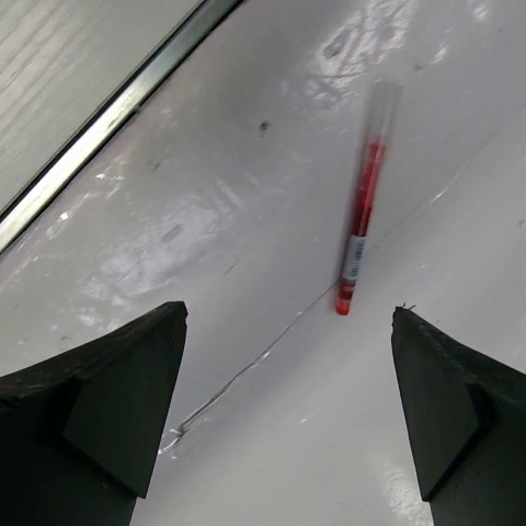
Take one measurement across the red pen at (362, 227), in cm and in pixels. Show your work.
Physical size ≈ 14.0 cm
Opposite edges: (348, 314), (388, 80)
Size in pixels = √((388 - 348)² + (314 - 80)²) = 237 px
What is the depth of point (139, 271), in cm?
22.2
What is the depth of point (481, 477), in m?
0.07
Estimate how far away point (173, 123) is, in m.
0.20
